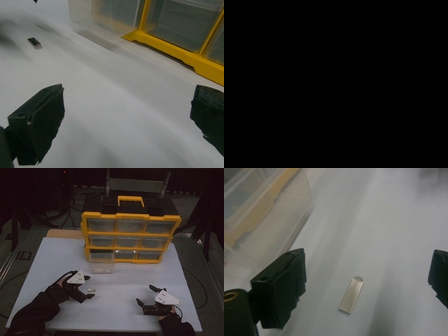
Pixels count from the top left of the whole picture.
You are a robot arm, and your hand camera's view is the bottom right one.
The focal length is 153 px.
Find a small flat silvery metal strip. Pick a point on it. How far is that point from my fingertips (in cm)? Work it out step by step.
Where the fingertips would meet: at (366, 262), depth ≈ 11.4 cm
Small flat silvery metal strip: at (351, 294), depth ≈ 15.5 cm
Ahead = object depth - fingertip depth = 15.5 - 11.4 = 4.1 cm
Right of the fingertips ≈ -1.1 cm
Down from the fingertips ≈ 3.6 cm
Distance = √(ahead² + right² + down²) = √(4.1² + (-1.1)² + 3.6²) = 5.6 cm
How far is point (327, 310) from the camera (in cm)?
14.9
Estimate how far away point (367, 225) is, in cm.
20.3
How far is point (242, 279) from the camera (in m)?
0.170
